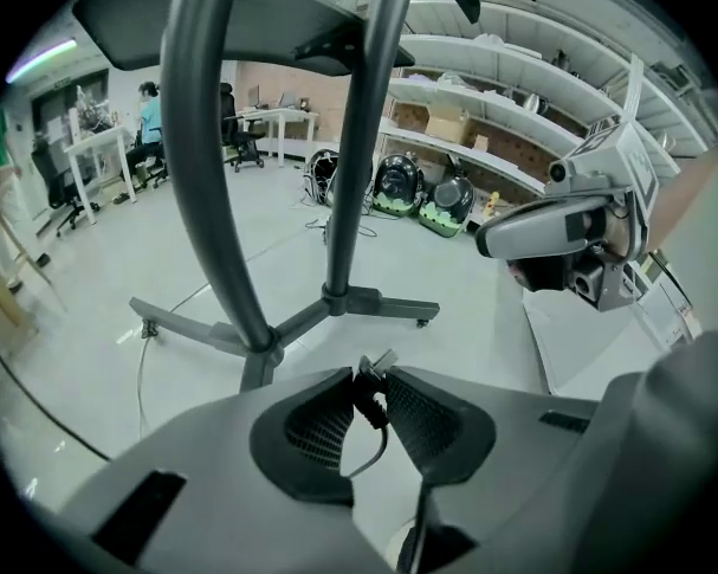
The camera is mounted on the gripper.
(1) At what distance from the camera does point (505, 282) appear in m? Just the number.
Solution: 0.863
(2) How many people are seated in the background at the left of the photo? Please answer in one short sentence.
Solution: There is one person seated there.
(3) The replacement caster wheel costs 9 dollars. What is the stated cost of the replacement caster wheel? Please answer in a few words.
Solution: 9 dollars
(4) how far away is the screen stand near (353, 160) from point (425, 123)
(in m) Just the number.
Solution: 2.061
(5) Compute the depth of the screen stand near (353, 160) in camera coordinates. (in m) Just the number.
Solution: 0.215
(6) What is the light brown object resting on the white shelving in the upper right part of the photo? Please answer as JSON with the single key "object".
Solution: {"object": "cardboard box"}
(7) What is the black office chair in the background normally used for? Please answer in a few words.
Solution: Sitting at a desk
